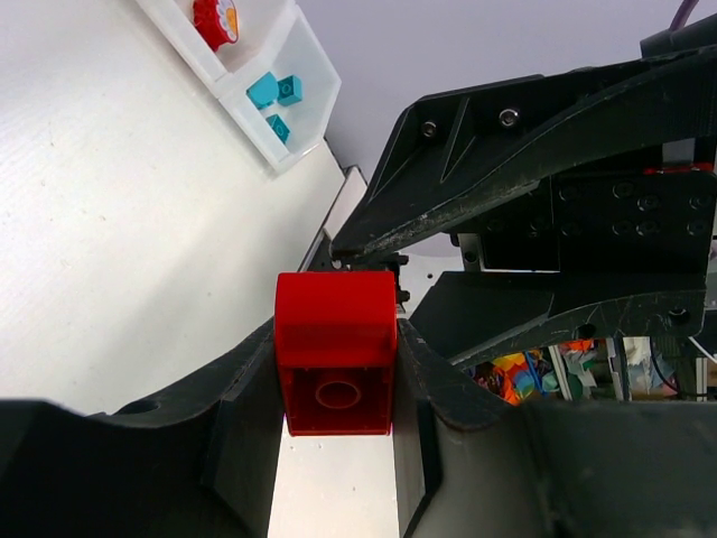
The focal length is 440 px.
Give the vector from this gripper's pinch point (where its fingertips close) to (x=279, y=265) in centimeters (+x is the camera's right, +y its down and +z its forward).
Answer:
(-9.2, -3.1, 42.5)

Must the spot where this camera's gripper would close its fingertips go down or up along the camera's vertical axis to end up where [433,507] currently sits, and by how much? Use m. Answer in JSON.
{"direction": "down", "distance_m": 0.021}

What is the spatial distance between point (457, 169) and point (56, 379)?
0.336m

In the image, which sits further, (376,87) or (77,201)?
(376,87)

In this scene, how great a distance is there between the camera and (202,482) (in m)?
0.065

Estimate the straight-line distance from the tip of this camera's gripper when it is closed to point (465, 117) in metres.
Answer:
0.084

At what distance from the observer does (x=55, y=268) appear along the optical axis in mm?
336

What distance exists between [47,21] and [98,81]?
0.052 m

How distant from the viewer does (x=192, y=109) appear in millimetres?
478

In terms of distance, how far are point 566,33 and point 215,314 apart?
575 mm

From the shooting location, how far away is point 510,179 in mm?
127

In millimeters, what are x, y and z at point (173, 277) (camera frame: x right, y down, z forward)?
(-178, 2, 428)

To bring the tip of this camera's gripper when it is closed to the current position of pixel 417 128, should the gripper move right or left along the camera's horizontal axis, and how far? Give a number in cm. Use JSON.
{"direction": "right", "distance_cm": 2.9}

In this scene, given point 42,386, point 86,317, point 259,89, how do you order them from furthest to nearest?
point 259,89
point 86,317
point 42,386

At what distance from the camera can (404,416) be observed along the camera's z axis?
0.103m

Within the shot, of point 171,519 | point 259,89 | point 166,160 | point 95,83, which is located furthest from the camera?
point 259,89

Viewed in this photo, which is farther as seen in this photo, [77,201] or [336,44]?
[336,44]

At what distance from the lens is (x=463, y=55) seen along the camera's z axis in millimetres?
631

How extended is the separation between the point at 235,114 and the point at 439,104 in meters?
0.398

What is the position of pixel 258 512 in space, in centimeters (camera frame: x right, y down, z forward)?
(-2.2, 5.5, 10.1)

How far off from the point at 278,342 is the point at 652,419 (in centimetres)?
9.4

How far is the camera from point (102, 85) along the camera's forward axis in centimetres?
39.0

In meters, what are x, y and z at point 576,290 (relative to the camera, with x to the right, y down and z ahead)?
(0.084, 0.006, 0.164)

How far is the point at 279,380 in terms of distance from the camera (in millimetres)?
124

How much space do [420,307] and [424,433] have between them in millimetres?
109

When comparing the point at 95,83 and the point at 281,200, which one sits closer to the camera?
the point at 95,83

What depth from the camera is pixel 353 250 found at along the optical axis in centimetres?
12.4
